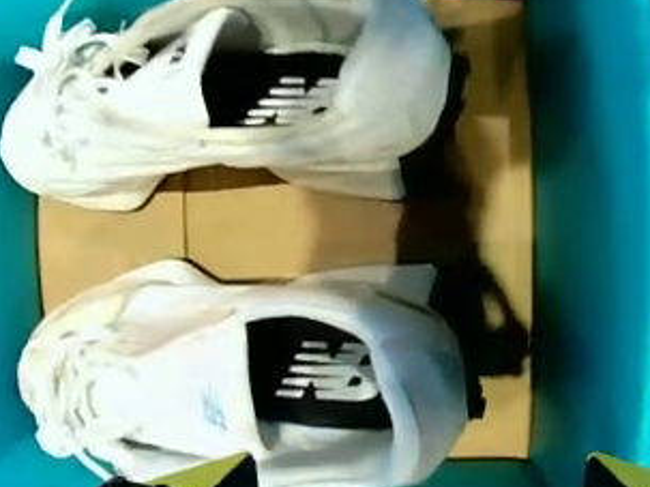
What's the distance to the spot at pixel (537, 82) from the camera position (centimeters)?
Around 21.4 cm

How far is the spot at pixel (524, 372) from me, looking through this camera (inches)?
Around 9.1 in

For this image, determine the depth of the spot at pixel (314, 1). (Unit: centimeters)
Around 17.0 cm

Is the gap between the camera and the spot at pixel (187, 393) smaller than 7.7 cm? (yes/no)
No

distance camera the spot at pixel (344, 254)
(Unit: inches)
Around 10.0 in

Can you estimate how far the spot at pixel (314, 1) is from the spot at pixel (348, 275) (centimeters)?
Around 14.1 cm

